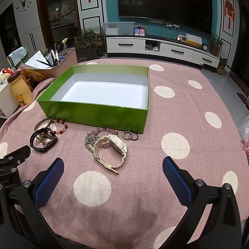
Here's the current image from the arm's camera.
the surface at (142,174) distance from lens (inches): 8.3
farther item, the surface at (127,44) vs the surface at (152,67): surface at (127,44)
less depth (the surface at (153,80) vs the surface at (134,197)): surface at (134,197)
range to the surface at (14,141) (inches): 9.5
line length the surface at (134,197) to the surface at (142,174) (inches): 1.9
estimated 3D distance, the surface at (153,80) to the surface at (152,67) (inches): 5.0
